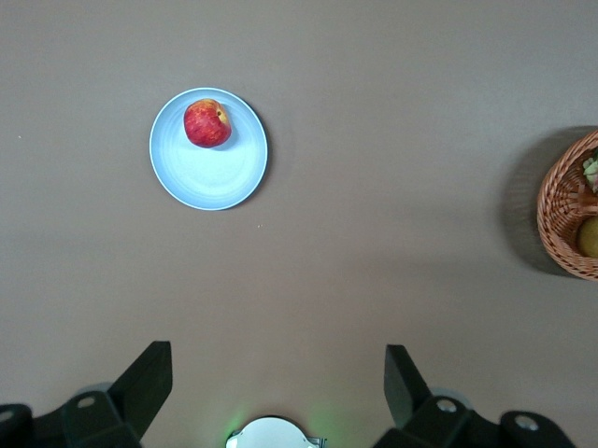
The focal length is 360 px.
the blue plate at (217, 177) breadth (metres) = 0.20
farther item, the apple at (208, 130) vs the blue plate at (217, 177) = blue plate
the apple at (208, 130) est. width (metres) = 0.06
